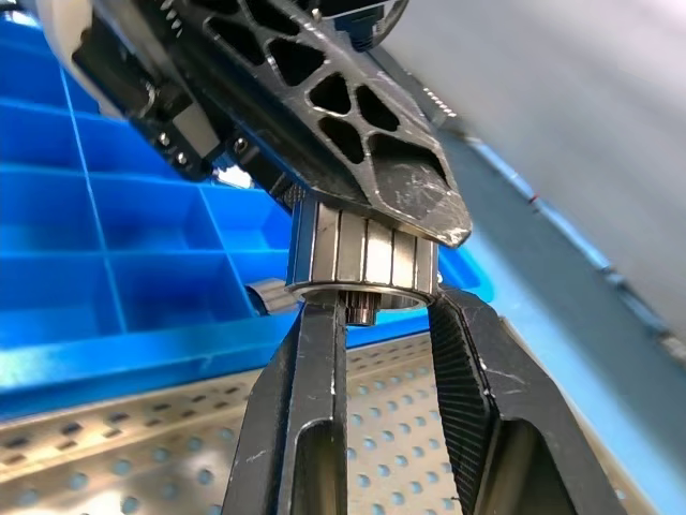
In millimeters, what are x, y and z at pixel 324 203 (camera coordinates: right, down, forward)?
(-2, -11, 81)

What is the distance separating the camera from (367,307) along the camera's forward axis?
0.287 ft

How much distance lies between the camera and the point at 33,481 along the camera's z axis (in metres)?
0.151

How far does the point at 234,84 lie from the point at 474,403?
2.74 inches

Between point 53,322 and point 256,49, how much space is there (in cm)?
16.1

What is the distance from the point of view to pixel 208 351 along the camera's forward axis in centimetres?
15.2

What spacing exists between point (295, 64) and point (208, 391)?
136 mm

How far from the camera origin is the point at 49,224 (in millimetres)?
205

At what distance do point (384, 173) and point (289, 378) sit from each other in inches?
1.66

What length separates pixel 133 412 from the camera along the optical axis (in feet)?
0.514

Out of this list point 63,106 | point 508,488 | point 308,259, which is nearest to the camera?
point 508,488

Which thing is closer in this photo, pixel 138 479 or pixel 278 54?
pixel 278 54

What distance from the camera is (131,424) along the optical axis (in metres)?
0.164

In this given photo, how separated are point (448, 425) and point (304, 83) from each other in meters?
0.067

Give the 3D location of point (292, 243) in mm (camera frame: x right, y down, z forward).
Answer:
(-9, -4, 88)

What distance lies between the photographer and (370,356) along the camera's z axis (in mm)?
242

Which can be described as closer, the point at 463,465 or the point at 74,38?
the point at 463,465

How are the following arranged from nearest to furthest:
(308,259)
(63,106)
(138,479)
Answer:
(308,259) → (138,479) → (63,106)

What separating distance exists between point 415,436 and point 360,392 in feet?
0.133

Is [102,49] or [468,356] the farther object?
[102,49]

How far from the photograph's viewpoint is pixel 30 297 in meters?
0.174

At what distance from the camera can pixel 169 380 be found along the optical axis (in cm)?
15.5

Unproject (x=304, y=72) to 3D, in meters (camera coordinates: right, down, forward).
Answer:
(-0.006, -0.036, 0.081)
